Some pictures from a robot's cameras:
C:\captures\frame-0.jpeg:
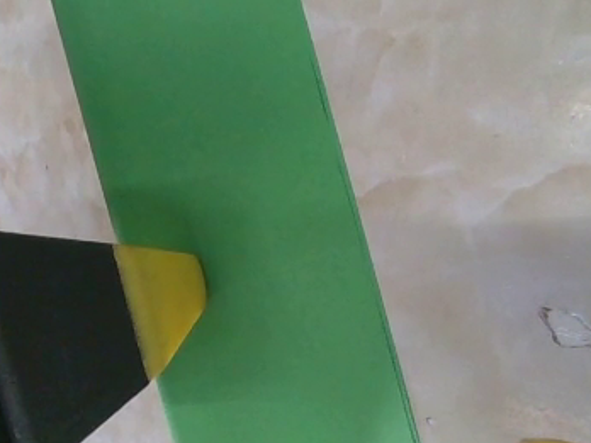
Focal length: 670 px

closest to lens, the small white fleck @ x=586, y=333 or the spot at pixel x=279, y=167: small white fleck @ x=586, y=333
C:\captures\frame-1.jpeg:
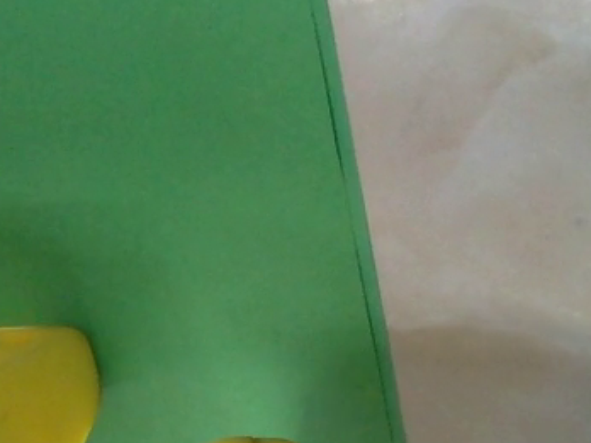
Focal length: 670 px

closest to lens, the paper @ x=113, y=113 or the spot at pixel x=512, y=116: spot at pixel x=512, y=116
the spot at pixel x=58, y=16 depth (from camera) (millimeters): 95
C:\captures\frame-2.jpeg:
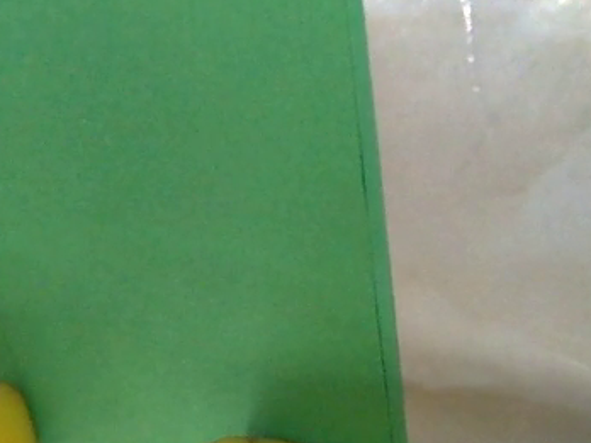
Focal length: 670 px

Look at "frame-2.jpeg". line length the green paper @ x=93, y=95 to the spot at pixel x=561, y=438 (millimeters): 62
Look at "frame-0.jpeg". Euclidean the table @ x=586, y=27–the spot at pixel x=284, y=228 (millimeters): 91
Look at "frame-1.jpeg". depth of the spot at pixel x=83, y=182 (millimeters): 104
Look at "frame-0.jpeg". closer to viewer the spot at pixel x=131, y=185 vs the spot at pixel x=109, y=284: spot at pixel x=109, y=284
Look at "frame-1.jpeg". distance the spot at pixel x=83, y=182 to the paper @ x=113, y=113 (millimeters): 14
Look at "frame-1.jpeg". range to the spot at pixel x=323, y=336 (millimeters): 89
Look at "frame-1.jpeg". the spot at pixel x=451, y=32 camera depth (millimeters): 64
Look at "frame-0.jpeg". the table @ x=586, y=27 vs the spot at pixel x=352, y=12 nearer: table @ x=586, y=27
